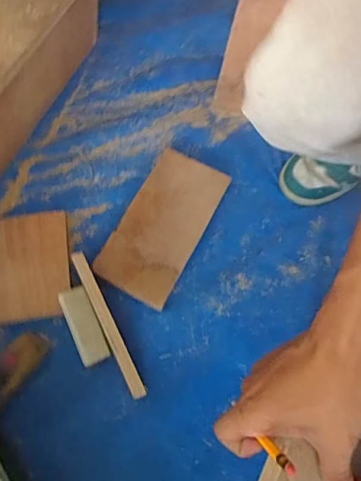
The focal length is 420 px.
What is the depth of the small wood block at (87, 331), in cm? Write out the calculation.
Opposite edges: (70, 289), (98, 363)
True span ~ 11.2 cm
Span in pixels = sqrt((98 - 70)**2 + (363 - 289)**2) = 79 px
Depth = focal length * true span / span in pixels = 420 * 11.2 / 79 = 59.5 cm
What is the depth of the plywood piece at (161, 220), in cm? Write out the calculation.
Opposite edges: (196, 160), (123, 292)
True span ~ 24.7 cm
Span in pixels = sqrt((196 - 123)**2 + (292 - 160)**2) = 151 px
Depth = focal length * true span / span in pixels = 420 * 24.7 / 151 = 68.7 cm
